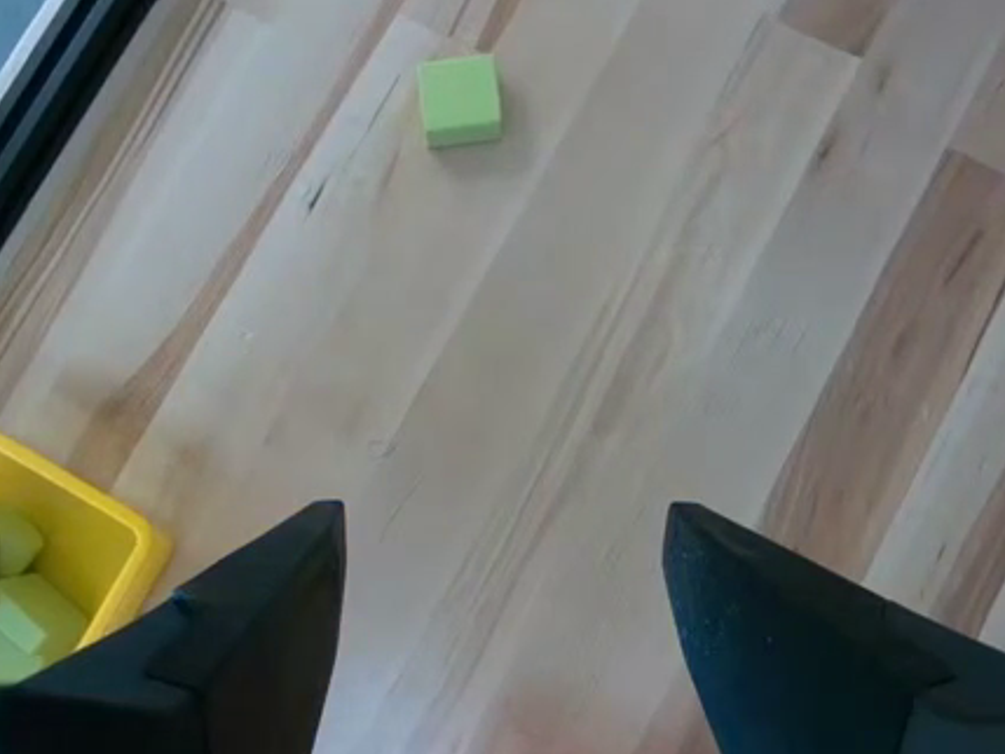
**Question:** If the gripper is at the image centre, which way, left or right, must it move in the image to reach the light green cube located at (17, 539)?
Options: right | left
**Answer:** left

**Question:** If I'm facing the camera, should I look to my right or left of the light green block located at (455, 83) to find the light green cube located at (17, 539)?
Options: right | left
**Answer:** right

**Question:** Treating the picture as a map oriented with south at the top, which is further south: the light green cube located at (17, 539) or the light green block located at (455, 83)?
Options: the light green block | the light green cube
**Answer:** the light green block

